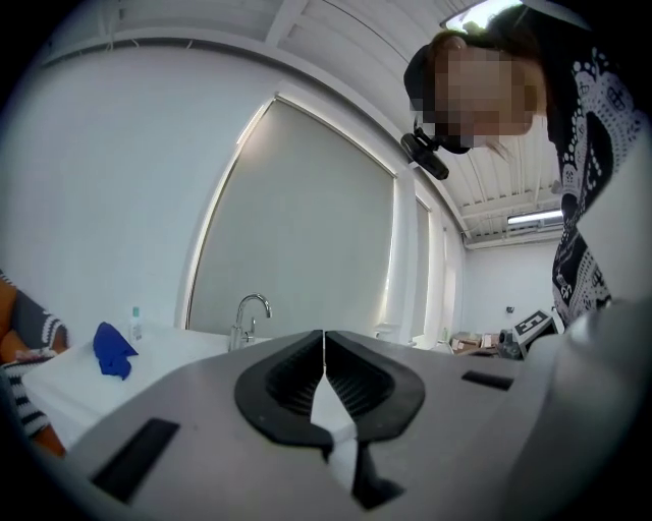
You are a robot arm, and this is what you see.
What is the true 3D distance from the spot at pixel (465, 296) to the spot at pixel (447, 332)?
124.3cm.
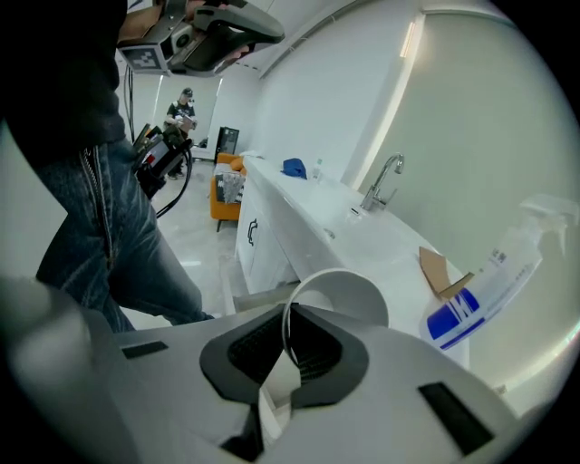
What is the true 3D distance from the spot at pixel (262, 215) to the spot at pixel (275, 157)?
138.8cm.
